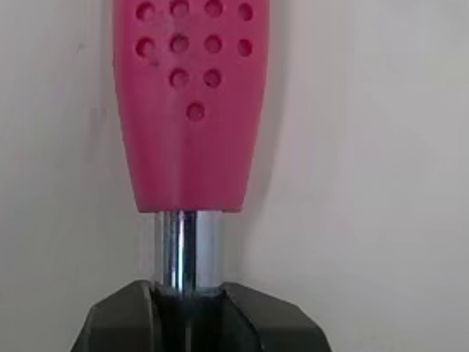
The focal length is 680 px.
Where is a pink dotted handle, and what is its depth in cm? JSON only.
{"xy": [193, 7], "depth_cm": 9.1}
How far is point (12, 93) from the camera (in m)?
0.103
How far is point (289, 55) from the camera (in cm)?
10.0
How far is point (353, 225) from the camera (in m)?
0.102
